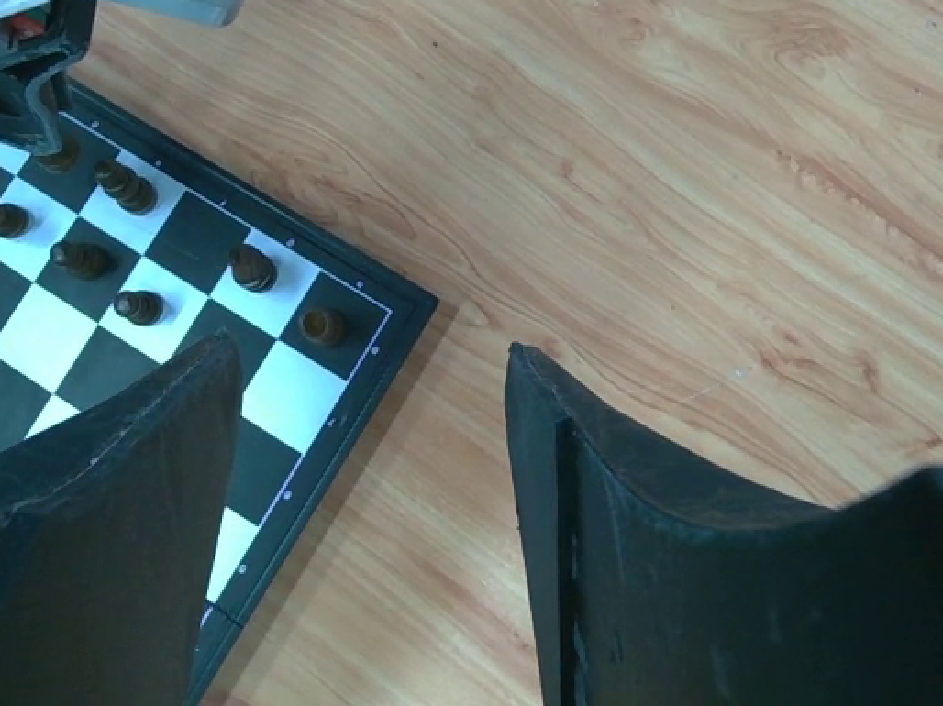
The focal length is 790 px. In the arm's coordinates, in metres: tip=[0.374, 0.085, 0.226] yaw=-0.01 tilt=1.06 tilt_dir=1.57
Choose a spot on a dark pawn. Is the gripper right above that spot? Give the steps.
Dark pawn: at (131, 191)
Going straight down, the gripper lands at: (397, 385)
Error right in the picture ≈ -0.114 m
Error up in the picture ≈ 0.081 m
Picture right, in the arm's axes = (cos(yaw), sin(yaw)) = (cos(-0.01), sin(-0.01)) = (1.000, -0.010)
Picture up, in the arm's axes = (-sin(yaw), cos(yaw)) = (0.010, 1.000)
Move = error right * picture right + error up * picture up = -0.114 * (1.000, -0.010) + 0.081 * (0.010, 1.000) = (-0.113, 0.082) m
New position = tip + move = (0.374, 0.085) + (-0.113, 0.082) = (0.261, 0.167) m
Distance to move = sqrt((-0.113)^2 + 0.082^2) = 0.140 m
Lined up (within 0.02 m)? 0.140 >= 0.02, so no
